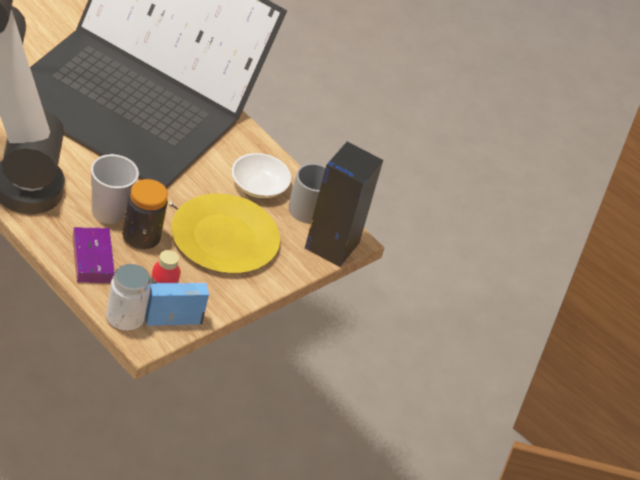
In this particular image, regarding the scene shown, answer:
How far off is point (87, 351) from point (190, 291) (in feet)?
3.053

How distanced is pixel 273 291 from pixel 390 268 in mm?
1096

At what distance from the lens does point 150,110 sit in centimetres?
383.3

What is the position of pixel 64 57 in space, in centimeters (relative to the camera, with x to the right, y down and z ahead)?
(-45.5, -32.5, 388.9)

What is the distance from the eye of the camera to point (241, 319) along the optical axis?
355.2 centimetres

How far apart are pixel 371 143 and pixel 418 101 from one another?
0.663 feet

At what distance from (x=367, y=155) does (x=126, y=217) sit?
0.408 meters

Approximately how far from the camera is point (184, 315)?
349.5cm

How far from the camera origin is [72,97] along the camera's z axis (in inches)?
150.40

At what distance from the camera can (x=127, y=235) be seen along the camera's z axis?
11.798ft

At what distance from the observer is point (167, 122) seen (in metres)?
3.820

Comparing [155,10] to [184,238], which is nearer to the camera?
[184,238]

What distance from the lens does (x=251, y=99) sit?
4.968 m

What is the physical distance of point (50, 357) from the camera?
4321mm

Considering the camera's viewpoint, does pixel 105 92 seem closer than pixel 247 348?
Yes

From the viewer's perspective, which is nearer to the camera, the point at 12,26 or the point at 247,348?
the point at 12,26

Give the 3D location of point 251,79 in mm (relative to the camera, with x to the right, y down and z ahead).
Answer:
(-120, -282, 3839)
